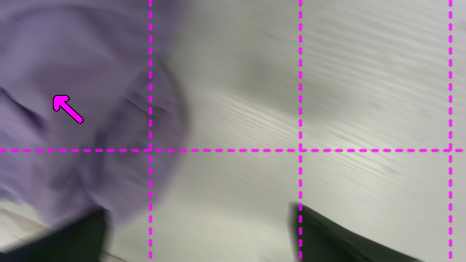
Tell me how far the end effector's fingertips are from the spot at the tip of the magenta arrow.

around 9.2 centimeters

